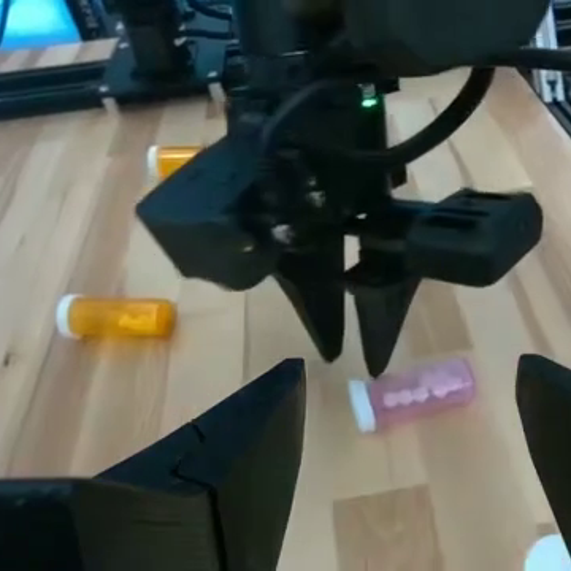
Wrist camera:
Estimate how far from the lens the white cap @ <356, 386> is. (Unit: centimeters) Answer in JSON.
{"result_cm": 28.1}
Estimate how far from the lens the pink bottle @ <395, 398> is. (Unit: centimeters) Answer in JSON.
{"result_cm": 27.6}
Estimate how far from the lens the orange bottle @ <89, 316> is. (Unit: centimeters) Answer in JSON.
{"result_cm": 30.8}
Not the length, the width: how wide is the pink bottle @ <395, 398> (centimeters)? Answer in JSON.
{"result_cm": 2.5}
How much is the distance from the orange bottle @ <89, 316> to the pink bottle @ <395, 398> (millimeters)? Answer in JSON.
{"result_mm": 190}
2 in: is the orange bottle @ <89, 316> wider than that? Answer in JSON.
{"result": false}
